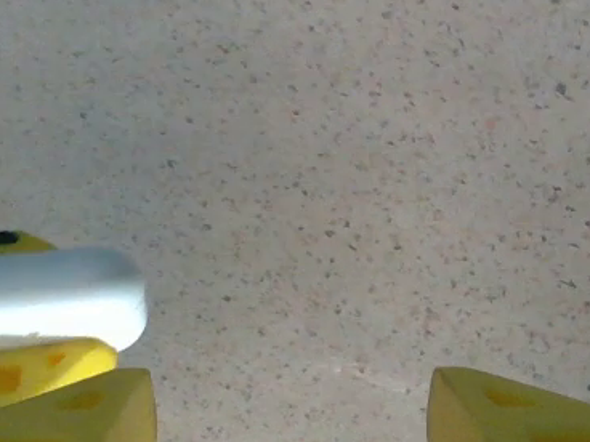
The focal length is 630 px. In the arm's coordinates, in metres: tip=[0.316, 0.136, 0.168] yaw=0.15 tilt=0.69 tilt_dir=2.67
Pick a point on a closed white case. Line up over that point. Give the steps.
Closed white case: at (39, 301)
Going straight down, the gripper lands at: (536, 229)
Gap right in the image ~ -0.104 m
Gap up in the image ~ -0.010 m
Image right, in the arm's axes = (cos(yaw), sin(yaw)) = (cos(0.15), sin(0.15)) = (0.989, 0.149)
Image up, in the arm's axes = (-sin(yaw), cos(yaw)) = (-0.149, 0.989)
Move = gap right * image right + gap up * image up = -0.104 * (0.989, 0.149) + (-0.010) * (-0.149, 0.989) = (-0.101, -0.025) m
Target = tip + move = (0.316, 0.136) + (-0.101, -0.025) = (0.215, 0.111) m
Length of the move = sqrt((-0.101)**2 + (-0.025)**2) = 0.104 m
Lined up already (within 0.02 m)? 0.104 >= 0.02, so no
